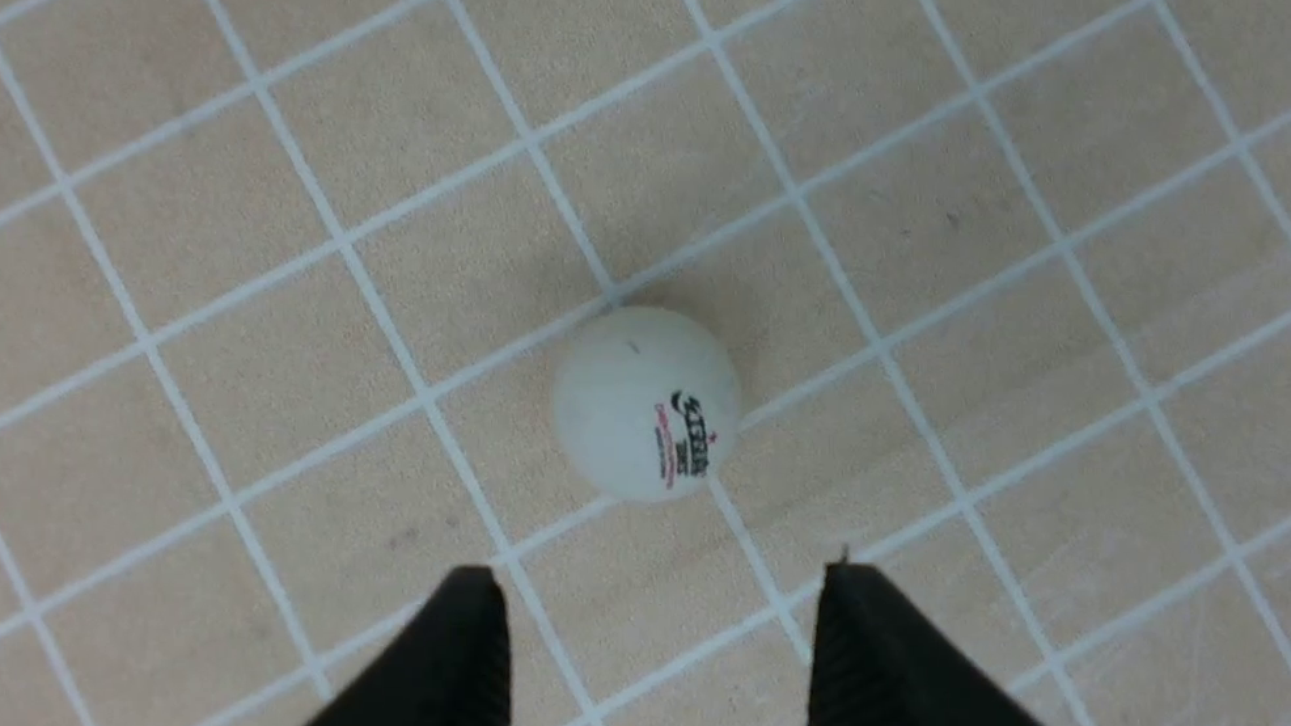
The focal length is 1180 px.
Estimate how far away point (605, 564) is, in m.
0.261
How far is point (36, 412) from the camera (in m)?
0.259
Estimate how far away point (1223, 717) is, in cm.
26.4
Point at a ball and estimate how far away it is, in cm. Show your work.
Position in the image: (643, 383)
Endpoints: (646, 307), (646, 499)
Apparent size = 499 - 307 = 192 px
True size ≈ 3.8 cm
Depth = focal length × true size / apparent size = 1180 × 3.8 / 192 = 23.4 cm
